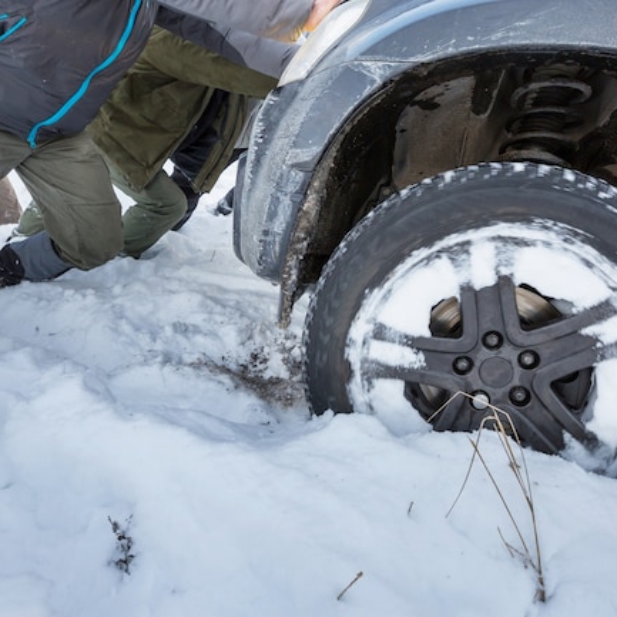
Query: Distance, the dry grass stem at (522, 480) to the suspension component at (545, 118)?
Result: 68 cm
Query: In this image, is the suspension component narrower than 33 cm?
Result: yes
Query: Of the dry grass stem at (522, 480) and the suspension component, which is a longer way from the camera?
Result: the suspension component
